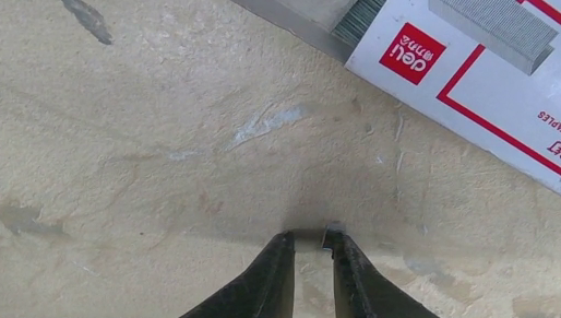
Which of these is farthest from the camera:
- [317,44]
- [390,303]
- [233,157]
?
[233,157]

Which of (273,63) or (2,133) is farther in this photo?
(2,133)

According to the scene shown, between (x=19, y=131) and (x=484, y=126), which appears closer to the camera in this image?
(x=484, y=126)

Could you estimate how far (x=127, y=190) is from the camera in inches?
5.85

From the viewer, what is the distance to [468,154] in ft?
0.410

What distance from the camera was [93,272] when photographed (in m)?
0.171

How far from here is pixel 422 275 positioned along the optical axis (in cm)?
15.1

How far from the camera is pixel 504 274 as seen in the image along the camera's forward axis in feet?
0.480

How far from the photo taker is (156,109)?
5.18 inches

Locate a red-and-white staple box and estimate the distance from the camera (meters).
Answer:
[521,61], 0.095 meters

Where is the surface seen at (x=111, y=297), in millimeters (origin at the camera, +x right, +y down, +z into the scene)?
(-62, 52, 178)

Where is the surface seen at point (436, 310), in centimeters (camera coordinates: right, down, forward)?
(5.5, 5.3, 16.0)

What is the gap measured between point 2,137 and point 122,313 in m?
0.078

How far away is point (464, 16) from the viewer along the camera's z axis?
9.2 centimetres

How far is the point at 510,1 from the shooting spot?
8.9 cm

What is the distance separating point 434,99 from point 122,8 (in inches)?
3.00

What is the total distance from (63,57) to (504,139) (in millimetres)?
111
